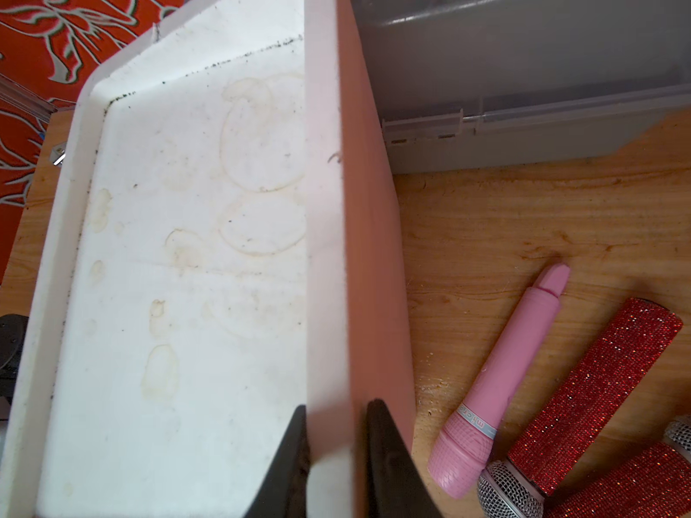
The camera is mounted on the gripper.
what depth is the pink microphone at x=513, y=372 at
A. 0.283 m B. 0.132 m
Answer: A
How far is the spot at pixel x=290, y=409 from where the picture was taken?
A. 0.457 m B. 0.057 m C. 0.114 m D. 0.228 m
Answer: C
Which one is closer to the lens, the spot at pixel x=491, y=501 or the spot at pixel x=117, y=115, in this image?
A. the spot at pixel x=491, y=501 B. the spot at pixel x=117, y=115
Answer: B
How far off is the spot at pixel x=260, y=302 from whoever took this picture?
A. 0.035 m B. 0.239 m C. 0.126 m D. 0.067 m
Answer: C
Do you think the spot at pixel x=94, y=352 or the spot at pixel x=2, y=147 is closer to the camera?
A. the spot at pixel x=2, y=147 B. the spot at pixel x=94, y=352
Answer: B
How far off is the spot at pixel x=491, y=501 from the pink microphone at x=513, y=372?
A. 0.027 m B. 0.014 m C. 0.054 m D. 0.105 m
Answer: D
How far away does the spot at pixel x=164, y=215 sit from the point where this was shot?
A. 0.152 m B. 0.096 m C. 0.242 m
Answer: A
